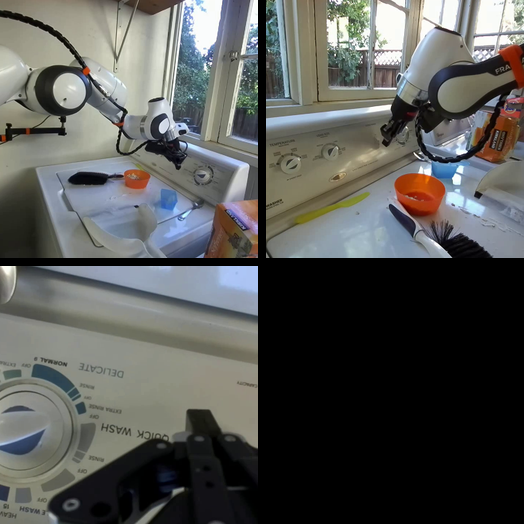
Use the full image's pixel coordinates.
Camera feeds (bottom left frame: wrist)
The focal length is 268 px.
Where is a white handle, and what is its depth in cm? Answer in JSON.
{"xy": [4, 430], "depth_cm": 15.0}
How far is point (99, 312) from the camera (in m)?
0.219
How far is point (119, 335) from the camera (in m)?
0.226
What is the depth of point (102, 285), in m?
0.206
